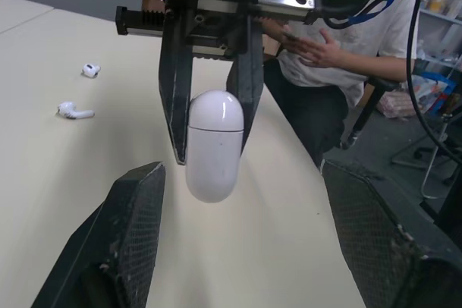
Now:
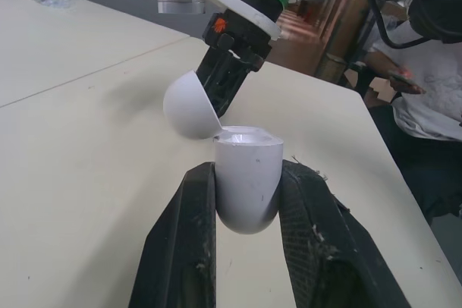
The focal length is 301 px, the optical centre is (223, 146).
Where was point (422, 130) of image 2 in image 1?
[305, 78]
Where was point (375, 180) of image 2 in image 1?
[272, 140]
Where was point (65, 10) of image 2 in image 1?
out of view
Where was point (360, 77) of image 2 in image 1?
hidden
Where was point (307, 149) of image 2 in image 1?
hidden
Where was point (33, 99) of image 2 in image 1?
out of view
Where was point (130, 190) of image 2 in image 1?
[8, 215]
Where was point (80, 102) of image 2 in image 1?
out of view
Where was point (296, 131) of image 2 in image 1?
hidden
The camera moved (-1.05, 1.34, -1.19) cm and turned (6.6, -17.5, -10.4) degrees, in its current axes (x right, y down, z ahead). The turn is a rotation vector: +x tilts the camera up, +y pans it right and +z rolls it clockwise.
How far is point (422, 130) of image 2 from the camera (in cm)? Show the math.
In image 1: (305, 78)
Lens distortion: small
Corrected for the turn = (305, 78) rotated by (-6.6, 17.5, 10.4) degrees = (423, 133)
Shift in y = 133 - 130 = 3 px, too small to triangulate
Depth: about 95.2 cm
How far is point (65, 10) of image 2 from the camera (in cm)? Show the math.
In image 1: out of view, so can't triangulate
Depth: about 54.7 cm
